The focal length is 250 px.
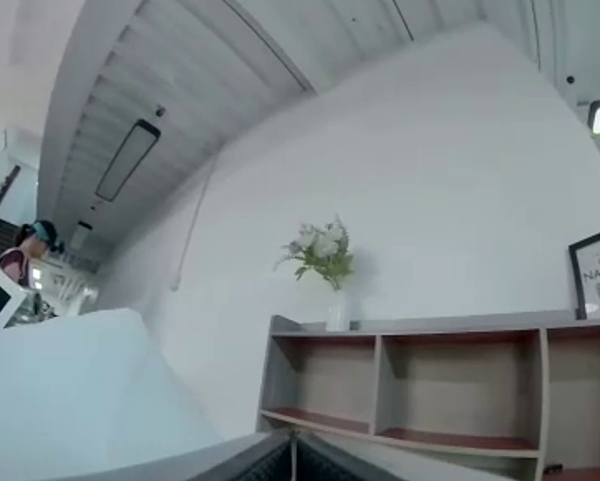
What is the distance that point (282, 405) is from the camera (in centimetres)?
66.7

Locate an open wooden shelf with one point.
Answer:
(471, 393)

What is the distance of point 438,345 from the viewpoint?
1.811ft

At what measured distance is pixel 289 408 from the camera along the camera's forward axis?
65.7 centimetres

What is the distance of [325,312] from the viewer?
2.584 ft

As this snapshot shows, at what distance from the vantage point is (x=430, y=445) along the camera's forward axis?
383 mm

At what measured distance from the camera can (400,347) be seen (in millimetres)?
599

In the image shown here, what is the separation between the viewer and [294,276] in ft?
3.044
